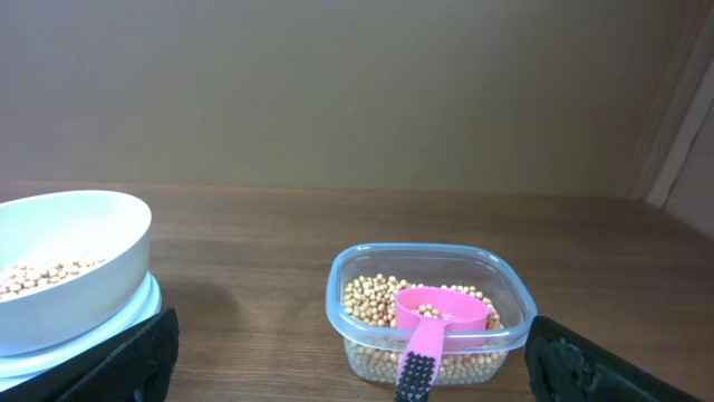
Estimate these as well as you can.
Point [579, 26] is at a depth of 21 in.
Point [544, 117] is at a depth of 23 in.
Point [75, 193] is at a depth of 14 in.
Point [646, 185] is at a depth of 25 in.
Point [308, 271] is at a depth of 17 in.
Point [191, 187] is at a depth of 24 in.
